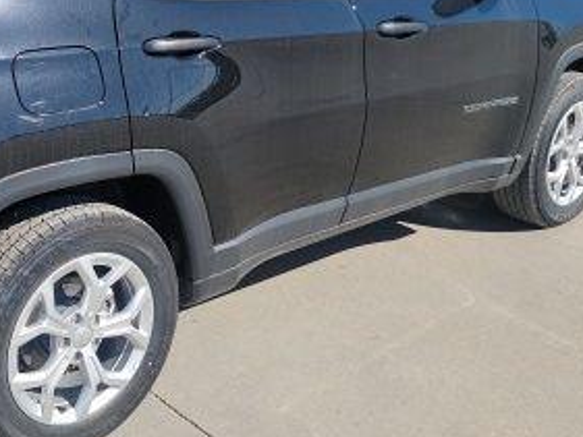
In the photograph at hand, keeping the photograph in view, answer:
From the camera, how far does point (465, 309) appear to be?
155 inches

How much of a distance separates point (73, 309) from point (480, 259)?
2.20m

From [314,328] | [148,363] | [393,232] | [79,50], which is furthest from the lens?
[393,232]

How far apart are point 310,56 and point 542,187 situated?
183cm

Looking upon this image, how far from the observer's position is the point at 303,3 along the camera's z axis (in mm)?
3176

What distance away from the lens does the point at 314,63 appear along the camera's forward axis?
319 cm

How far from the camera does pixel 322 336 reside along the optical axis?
143 inches

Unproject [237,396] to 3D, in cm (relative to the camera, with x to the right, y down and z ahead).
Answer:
(-18, 57, 320)

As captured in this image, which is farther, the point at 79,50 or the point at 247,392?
the point at 247,392

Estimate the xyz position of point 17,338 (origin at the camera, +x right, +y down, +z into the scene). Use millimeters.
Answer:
(-745, 332, 2603)

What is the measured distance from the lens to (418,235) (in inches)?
183

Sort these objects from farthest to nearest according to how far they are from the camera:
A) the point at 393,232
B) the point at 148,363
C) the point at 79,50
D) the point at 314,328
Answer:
the point at 393,232 > the point at 314,328 > the point at 148,363 > the point at 79,50

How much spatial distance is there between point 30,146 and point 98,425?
3.04 ft

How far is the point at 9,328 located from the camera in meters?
2.54

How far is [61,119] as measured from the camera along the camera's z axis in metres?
2.47

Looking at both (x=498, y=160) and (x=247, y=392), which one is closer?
(x=247, y=392)

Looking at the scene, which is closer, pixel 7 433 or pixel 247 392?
pixel 7 433

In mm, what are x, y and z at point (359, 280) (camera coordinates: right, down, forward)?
(273, 251, 4108)

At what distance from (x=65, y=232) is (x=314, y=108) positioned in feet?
3.38

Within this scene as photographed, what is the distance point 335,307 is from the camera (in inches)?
152

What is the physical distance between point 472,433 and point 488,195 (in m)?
2.15

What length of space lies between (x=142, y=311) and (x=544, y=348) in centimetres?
154

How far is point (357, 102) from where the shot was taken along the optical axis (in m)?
3.39
